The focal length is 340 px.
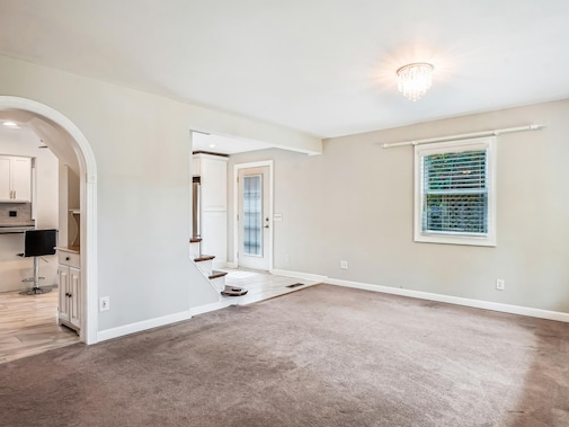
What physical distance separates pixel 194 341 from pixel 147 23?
9.04 ft

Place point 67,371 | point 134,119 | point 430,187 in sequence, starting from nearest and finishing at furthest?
point 67,371
point 134,119
point 430,187

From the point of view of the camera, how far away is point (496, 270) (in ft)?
14.5

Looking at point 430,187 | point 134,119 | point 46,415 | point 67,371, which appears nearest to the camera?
point 46,415

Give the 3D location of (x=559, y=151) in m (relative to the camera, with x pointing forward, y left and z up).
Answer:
(3.99, -3.22, 0.73)

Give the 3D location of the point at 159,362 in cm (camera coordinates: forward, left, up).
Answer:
(292, 105, -126)

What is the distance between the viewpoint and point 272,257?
702 centimetres

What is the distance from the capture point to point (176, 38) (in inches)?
103

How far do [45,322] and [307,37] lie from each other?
412cm

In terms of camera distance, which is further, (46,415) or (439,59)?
(439,59)

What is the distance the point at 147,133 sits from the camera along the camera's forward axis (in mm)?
3785

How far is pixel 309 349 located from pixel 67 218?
11.6ft

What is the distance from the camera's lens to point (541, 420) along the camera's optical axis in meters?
2.08

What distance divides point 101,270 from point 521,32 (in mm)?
4099

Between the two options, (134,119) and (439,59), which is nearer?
(439,59)

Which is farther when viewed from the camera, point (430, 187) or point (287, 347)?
point (430, 187)

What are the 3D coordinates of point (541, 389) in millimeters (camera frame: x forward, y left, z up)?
(2450, -1854, -1267)

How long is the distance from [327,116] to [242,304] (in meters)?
2.83

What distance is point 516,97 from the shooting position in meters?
3.92

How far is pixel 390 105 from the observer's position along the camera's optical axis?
4223 millimetres

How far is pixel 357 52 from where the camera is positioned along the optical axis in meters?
2.82

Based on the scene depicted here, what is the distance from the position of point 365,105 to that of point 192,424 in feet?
12.2

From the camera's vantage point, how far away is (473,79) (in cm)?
339
